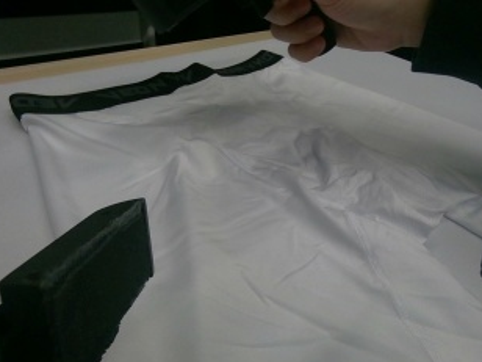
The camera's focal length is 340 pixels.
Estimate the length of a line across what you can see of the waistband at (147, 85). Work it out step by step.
Actual size ≈ 31.2 cm
Edge pixels: (12, 109), (276, 63)
Size in pixels = √((276 − 12)² + (109 − 63)²) = 268 px
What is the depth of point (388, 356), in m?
0.165
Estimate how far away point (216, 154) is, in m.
0.281
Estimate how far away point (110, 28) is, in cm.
153.6
